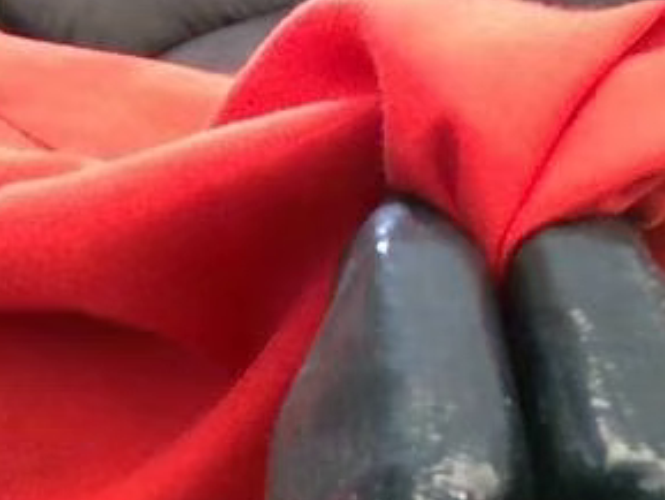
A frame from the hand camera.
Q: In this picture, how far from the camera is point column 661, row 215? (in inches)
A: 3.0 in
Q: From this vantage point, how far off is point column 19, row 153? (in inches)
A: 4.4 in
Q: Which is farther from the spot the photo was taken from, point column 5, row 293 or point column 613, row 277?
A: Point column 5, row 293
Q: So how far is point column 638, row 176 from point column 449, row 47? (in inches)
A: 0.7 in
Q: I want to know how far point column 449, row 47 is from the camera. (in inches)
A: 3.1 in
